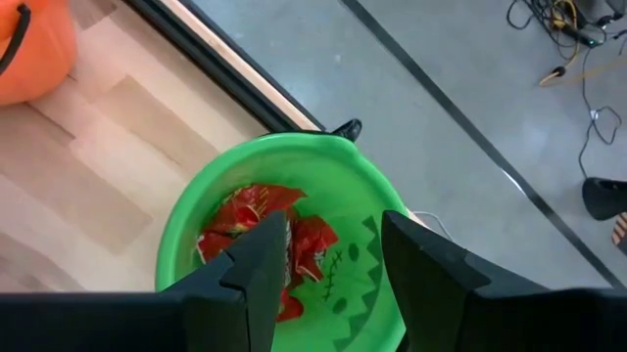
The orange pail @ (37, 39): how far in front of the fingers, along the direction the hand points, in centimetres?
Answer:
12.9 centimetres
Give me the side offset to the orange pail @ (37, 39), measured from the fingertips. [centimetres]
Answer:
Left: 19.0 centimetres
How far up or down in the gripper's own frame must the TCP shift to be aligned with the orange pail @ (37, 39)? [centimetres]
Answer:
Up: 6.5 centimetres
